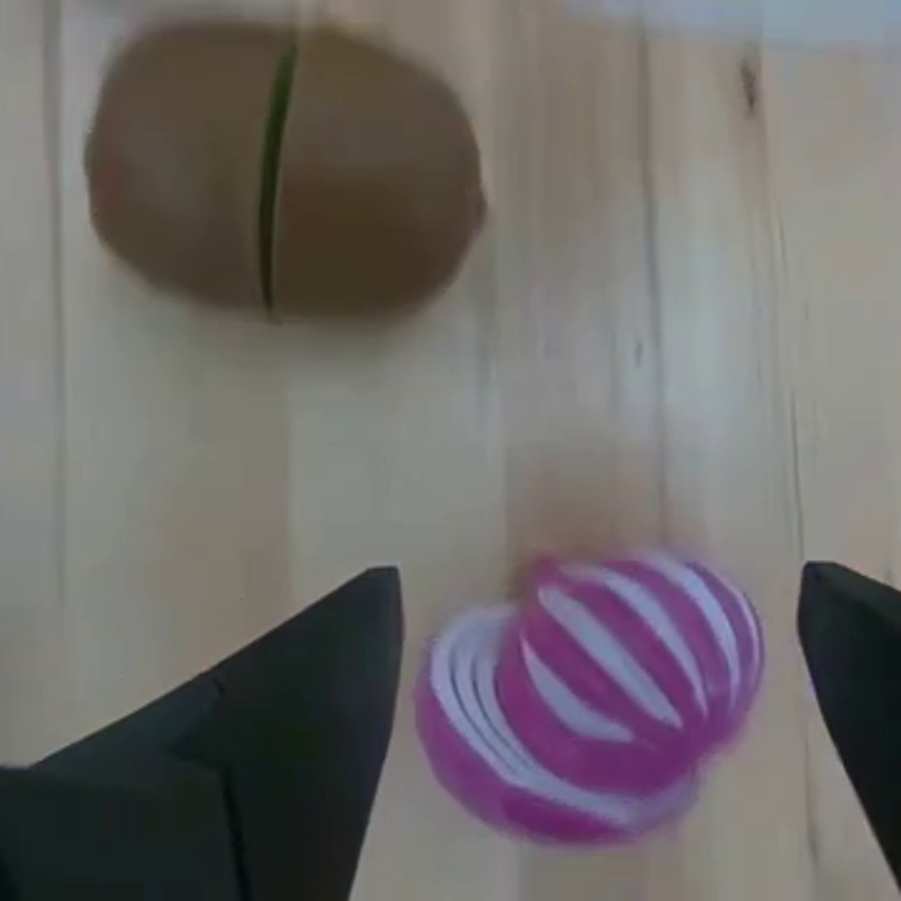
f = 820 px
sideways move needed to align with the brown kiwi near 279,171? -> Relative to the jaws, the side-to-side position of the brown kiwi near 279,171 is 0.049 m to the left.
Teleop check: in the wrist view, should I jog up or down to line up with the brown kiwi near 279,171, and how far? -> To line the gripper up with the brown kiwi near 279,171 in its own frame, it must move 0.053 m up.
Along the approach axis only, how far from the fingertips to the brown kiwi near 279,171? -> Along where the gripper points, the separation between its tips and the brown kiwi near 279,171 is 0.036 m.
